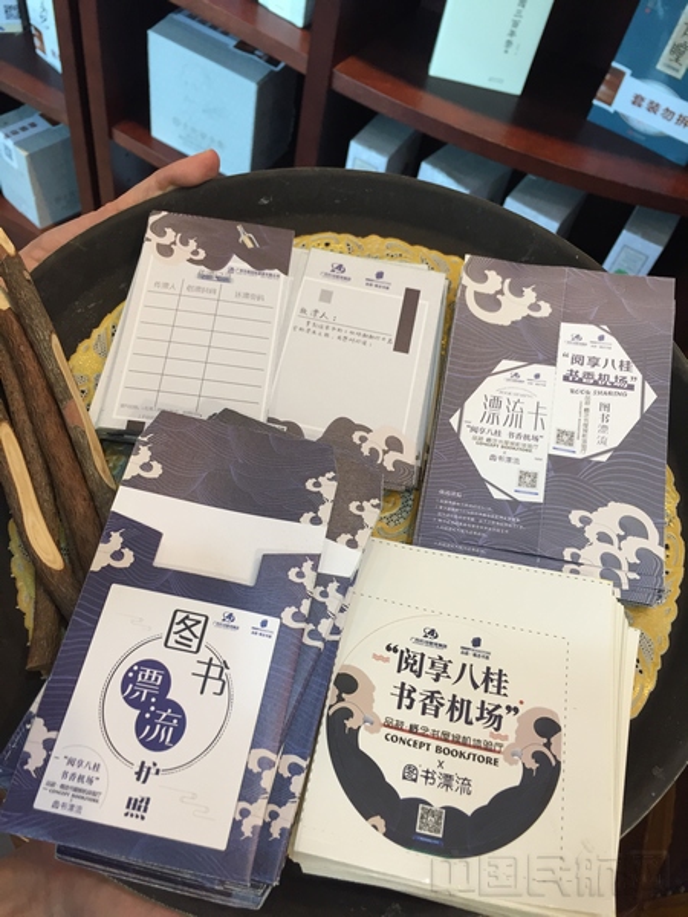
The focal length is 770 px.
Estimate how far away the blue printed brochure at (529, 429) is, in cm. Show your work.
Opposite edges: (545, 266), (545, 568)
True size ≈ 17.6 cm
Size in pixels = 568 − 266 = 302 px
Depth = focal length × true size ÷ size in pixels = 770 × 17.6 ÷ 302 = 44.9 cm
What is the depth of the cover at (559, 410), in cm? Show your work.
Opposite edges: (582, 270), (541, 568)
True size ≈ 17.4 cm
Size in pixels = √((582 − 541)² + (568 − 270)²) = 301 px
Depth = focal length × true size ÷ size in pixels = 770 × 17.4 ÷ 301 = 44.5 cm
